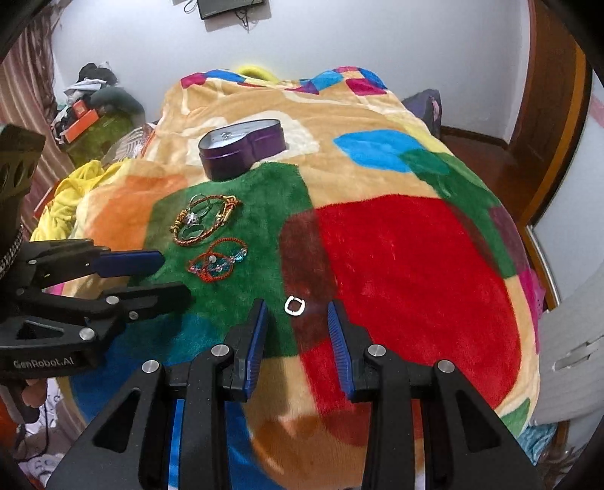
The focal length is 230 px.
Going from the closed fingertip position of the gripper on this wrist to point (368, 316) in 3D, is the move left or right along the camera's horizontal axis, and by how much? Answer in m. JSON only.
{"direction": "right", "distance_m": 0.038}

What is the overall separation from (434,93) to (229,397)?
156.7 cm

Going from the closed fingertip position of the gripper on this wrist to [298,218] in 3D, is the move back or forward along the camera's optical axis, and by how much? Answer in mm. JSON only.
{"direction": "forward", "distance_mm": 36}

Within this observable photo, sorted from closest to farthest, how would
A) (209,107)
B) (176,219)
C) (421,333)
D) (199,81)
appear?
(421,333) → (176,219) → (209,107) → (199,81)

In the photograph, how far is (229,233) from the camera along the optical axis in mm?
167

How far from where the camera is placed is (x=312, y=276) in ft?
0.442

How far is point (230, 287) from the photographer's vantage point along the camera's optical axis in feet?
0.445

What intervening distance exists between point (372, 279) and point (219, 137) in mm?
239

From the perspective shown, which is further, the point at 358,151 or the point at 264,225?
the point at 358,151

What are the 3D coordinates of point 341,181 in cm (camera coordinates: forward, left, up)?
(17.6, -3.7, 5.3)

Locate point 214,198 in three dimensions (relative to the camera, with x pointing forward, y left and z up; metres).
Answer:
(0.198, 0.072, 0.046)

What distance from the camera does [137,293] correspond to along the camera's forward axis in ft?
0.328

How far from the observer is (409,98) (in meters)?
1.136

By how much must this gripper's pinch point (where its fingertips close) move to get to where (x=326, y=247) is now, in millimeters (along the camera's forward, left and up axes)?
(16, -19, 38)

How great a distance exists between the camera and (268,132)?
227 mm

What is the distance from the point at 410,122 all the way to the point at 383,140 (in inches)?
13.09

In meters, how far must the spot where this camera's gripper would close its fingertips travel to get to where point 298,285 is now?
0.016

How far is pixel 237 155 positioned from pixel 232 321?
0.522ft

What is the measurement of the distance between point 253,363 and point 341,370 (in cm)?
3.3

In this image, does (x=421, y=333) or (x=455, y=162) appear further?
(x=455, y=162)

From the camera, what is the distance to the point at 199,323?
121 mm

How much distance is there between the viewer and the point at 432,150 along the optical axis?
0.730ft

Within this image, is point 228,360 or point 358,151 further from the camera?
point 358,151

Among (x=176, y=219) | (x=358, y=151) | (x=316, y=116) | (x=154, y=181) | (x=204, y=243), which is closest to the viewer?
(x=204, y=243)

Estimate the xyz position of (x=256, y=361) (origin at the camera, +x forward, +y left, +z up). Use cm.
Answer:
(8.0, 1.4, -4.2)

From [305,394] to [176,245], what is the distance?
14.1 centimetres

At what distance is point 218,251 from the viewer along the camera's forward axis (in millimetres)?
155
